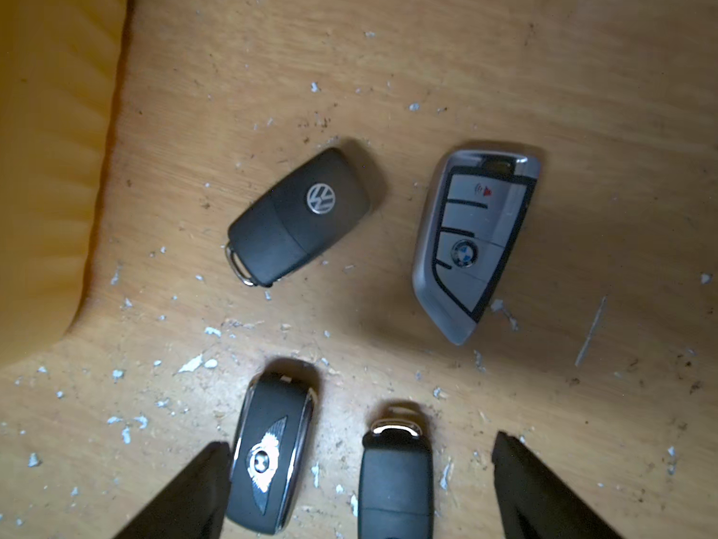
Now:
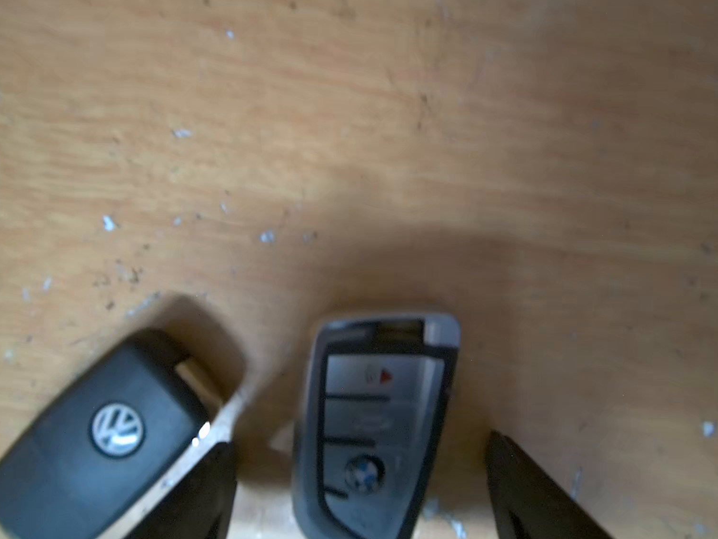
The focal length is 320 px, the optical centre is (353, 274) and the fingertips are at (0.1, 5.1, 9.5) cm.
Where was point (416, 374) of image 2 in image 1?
[507, 192]
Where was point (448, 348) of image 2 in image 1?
[530, 178]
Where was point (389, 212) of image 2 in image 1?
[496, 99]
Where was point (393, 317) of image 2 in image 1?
[496, 154]
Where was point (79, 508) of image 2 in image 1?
[293, 243]
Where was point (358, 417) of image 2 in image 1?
[465, 216]
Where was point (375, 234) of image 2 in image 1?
[486, 112]
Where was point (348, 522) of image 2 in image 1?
[448, 286]
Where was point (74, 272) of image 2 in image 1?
[287, 116]
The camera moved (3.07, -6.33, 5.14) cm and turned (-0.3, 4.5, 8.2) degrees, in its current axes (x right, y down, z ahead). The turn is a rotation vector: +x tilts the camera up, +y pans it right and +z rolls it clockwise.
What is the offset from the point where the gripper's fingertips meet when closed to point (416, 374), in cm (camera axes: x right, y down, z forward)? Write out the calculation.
In image 1: (507, 192)
Lens distortion: small
With the camera's turn undone = (507, 192) rotated by (0.3, -4.5, -8.2) degrees = (465, 174)
Disparity in y = 174 − 374 = -200 px
Pixels from centre = 174 − 274 = -100 px
Depth = (focal length × move down − pixels from centre × move ahead) ÷ disparity = (320 × (-6.33) − (-100) × 5.14) ÷ (-200) = (-2025.6 − (-514)) ÷ (-200) = -1511.6 ÷ (-200) = 7.6 cm
Right of the camera ≈ 1.5 cm
Down from the camera ≈ 2.2 cm
Offset = (right, down, depth) − fingertips = (1.5, 2.2, 7.6) − (0.1, 5.1, 9.5) = (1.4, -2.9, -1.9) cm
Would closing now pinch that exact spot? no
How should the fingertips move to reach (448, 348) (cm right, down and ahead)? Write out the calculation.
In image 1: (530, 178)
Lens distortion: small
With the camera's turn undone = (530, 178) rotated by (0.3, -4.5, -8.2) degrees = (484, 158)
Disparity in y = 158 − 348 = -190 px
Pixels from centre = 158 − 274 = -116 px
Depth = (focal length × move down − pixels from centre × move ahead) ÷ disparity = (320 × (-6.33) − (-116) × 5.14) ÷ (-190) = (-2025.6 − (-596.24)) ÷ (-190) = -1429.36 ÷ (-190) = 7.5 cm
Right of the camera = (x − centre x) × depth ÷ focal length = (448 − 353) × 7.5 ÷ 320 = 2.2 cm
Down from the camera = (y − centre y) × depth ÷ focal length = (348 − 274) × 7.5 ÷ 320 = 1.7 cm
Offset = (right, down, depth) − fingertips = (2.2, 1.7, 7.5) − (0.1, 5.1, 9.5) = (2.1, -3.4, -2.0) cm
Would closing now pinch that exact spot? no
